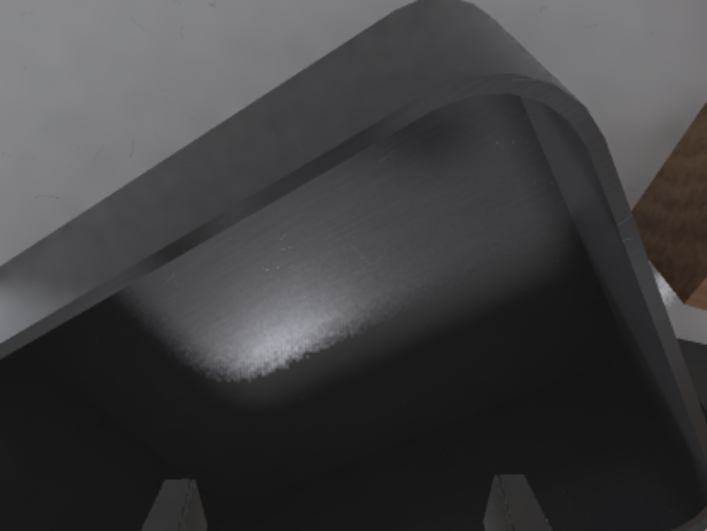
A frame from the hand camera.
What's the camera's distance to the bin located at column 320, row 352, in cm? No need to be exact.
Approx. 22 cm.
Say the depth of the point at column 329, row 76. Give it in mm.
Approx. 141 mm.
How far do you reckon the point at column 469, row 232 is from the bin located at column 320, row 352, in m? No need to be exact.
Approx. 0.07 m.
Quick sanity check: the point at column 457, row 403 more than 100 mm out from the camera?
Yes.
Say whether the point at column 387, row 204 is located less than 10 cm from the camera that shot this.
No.
